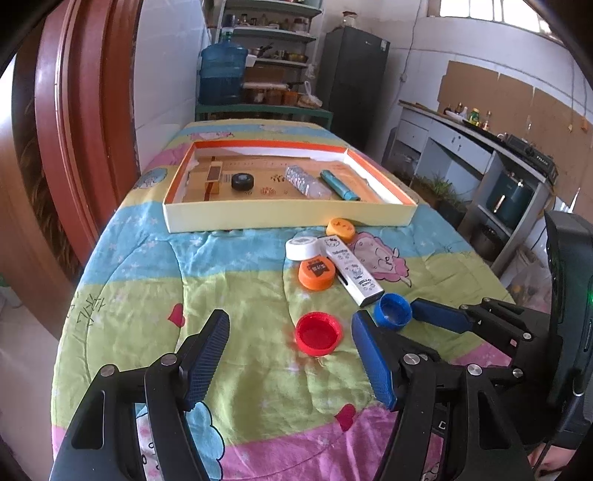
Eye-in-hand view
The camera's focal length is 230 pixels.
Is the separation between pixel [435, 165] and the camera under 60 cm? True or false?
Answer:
false
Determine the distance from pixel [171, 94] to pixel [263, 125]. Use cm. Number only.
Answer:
31.6
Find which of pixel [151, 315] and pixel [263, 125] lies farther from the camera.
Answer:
pixel [263, 125]
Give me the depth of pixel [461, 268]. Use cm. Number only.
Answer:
23.6
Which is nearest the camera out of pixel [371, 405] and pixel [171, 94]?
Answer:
pixel [371, 405]
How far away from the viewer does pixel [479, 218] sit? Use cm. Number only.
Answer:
104.5
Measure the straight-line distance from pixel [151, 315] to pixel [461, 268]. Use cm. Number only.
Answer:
33.5
